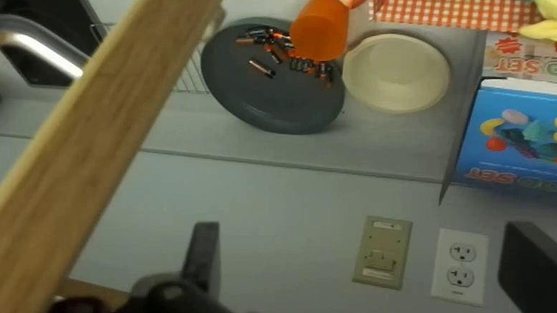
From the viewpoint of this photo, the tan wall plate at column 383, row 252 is 0.814 m away.
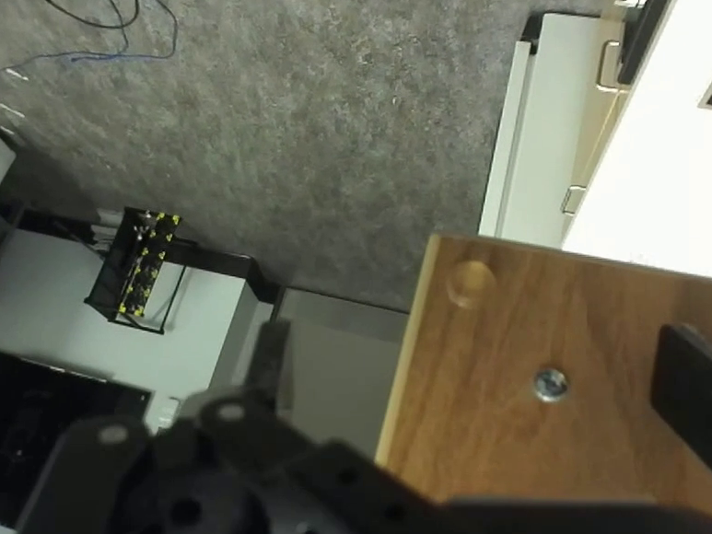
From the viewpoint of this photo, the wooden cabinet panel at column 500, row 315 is 0.168 m away.
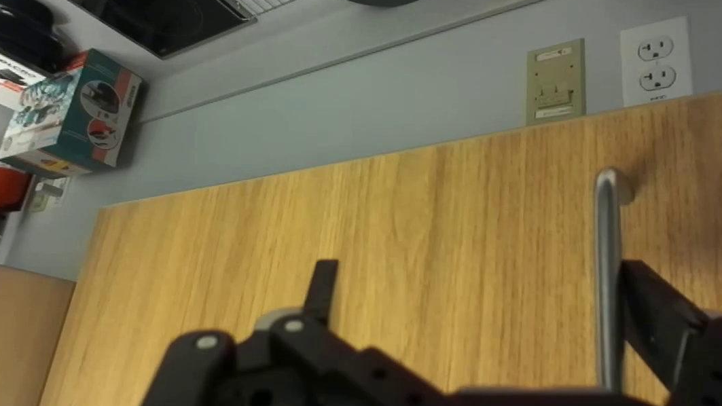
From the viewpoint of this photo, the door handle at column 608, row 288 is 0.156 m away.
